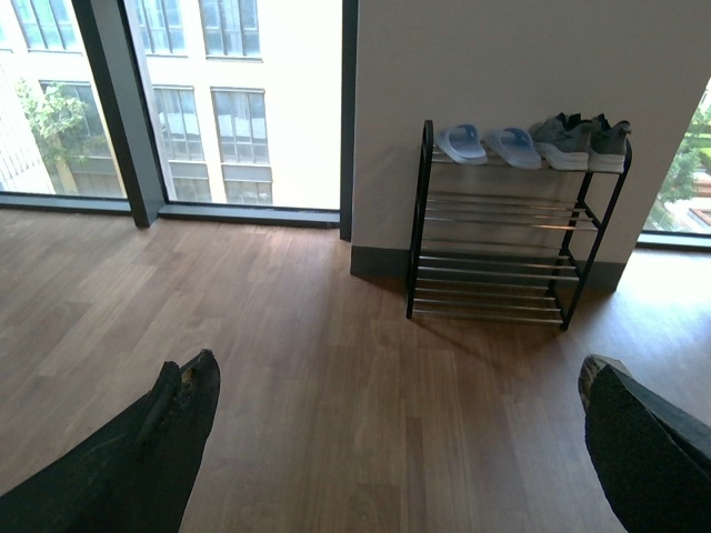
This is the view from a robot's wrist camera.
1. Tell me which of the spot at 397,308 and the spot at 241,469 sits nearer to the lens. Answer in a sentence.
From the camera's viewpoint, the closer of the spot at 397,308 and the spot at 241,469 is the spot at 241,469.
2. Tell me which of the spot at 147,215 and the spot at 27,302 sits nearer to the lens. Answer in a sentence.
From the camera's viewpoint, the closer of the spot at 147,215 and the spot at 27,302 is the spot at 27,302.
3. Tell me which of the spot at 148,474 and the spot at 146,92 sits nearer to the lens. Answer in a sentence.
From the camera's viewpoint, the closer of the spot at 148,474 and the spot at 146,92 is the spot at 148,474.
